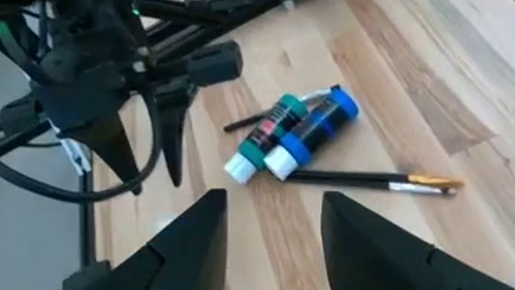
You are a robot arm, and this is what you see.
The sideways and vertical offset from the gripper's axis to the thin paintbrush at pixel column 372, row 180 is 0.11 metres right and 0.12 metres down.
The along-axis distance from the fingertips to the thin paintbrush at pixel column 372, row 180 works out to 0.26 metres.
